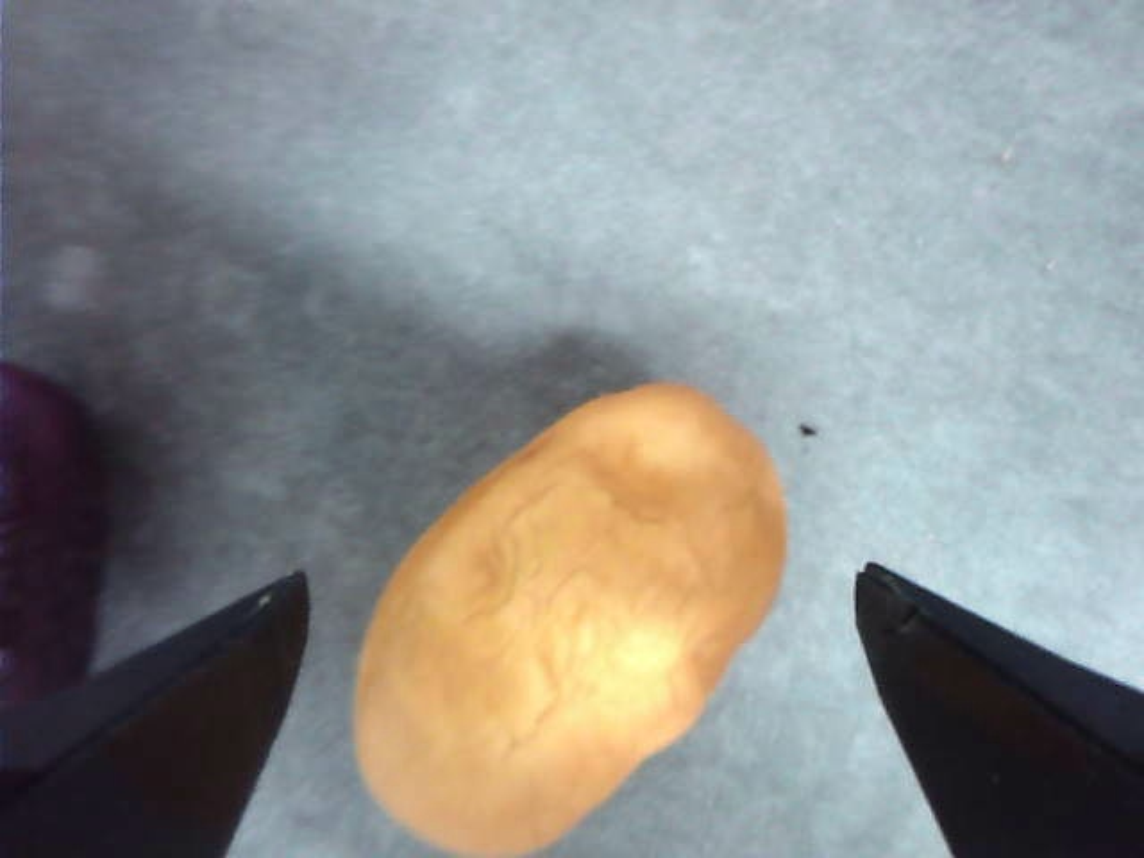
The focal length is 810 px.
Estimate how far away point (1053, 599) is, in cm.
18.7
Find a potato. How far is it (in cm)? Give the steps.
Position in the image: (558, 626)
Opposite edges: (382, 804), (751, 434)
Span in pixels = sqrt((751 - 382)^2 + (804 - 434)^2) = 523 px
True span: about 9.4 cm
Depth = focal length * true span / span in pixels = 810 * 9.4 / 523 = 14.6 cm
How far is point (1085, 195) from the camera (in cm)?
17.7
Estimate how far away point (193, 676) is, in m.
0.097
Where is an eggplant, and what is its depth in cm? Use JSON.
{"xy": [54, 481], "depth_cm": 16.7}
